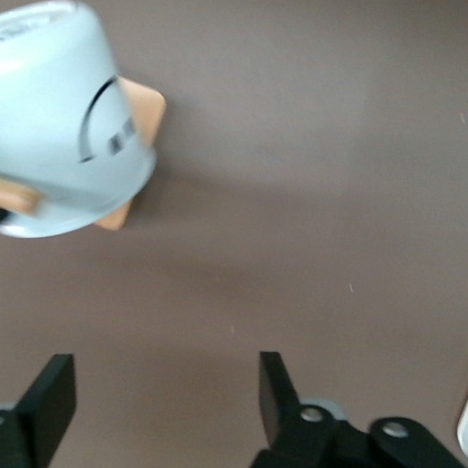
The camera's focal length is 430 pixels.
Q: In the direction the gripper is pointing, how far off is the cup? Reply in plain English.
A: Estimated 2.9 centimetres.
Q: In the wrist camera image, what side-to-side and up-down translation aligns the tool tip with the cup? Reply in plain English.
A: About 6.5 centimetres left and 11.2 centimetres up.
